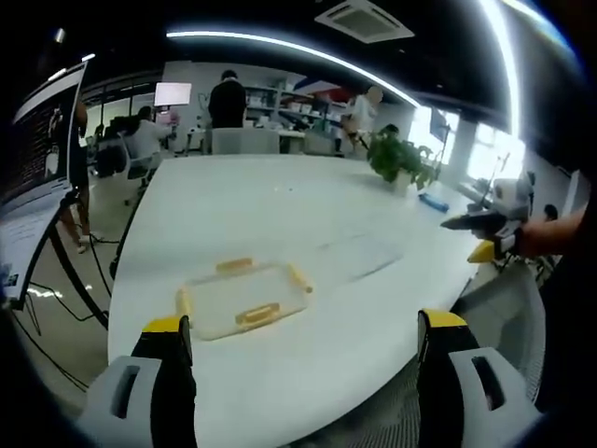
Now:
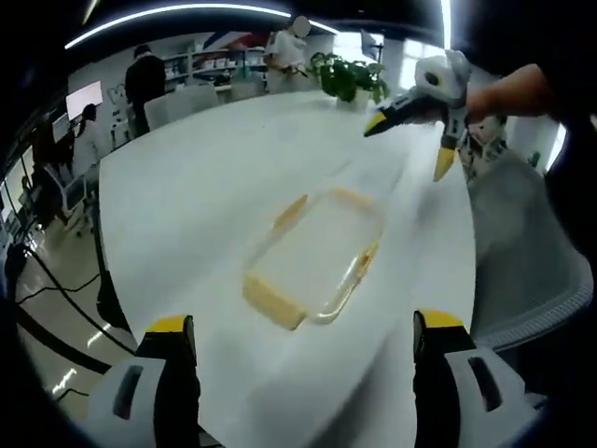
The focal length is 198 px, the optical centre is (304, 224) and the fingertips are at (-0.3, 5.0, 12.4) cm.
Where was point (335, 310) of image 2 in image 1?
[213, 337]
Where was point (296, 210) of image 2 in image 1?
[239, 266]
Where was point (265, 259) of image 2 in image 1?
[201, 287]
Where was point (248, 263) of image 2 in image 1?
[190, 282]
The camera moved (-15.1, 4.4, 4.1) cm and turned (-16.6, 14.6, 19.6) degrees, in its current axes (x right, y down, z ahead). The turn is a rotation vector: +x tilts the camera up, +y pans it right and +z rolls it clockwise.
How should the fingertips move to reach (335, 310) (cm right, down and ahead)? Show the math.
In image 1: (213, 337)
Lens distortion: too large to triangulate
Depth by eye ≈ 16.8 cm
Right of the camera ≈ 2.8 cm
Down from the camera ≈ 7.9 cm
Offset = (right, down, depth) - fingertips = (2.8, 7.9, 16.8) - (-0.3, 5.0, 12.4) = (3.1, 2.9, 4.4) cm
Is that point where the fingertips would close? no
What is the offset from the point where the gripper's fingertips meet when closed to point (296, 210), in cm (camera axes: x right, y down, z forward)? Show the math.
In image 1: (239, 266)
Lens distortion: small
Corrected for the turn = (239, 266) rotated by (16.6, -14.6, -19.6) degrees = (191, 240)
Parallax in x = 191 - 296 = -105 px
Pixels from centre = 191 - 304 = -113 px
Depth = (focal length · move right - pixels from centre · move ahead) / parallax = (198 · (-15.1) - (-113) · 4.1) / (-105) = (-2989.8 - (-463.3)) / (-105) = -2526.5 / (-105) = 24.1 cm
Right of the camera = (x - centre x) · depth / focal length = (296 - 304) · 24.1 / 198 = -1.0 cm
Down from the camera = (y - centre y) · depth / focal length = (210 - 224) · 24.1 / 198 = -1.7 cm
Offset = (right, down, depth) - fingertips = (-1.0, -1.7, 24.1) - (-0.3, 5.0, 12.4) = (-0.7, -6.7, 11.7) cm
Is that point where the fingertips would close? no
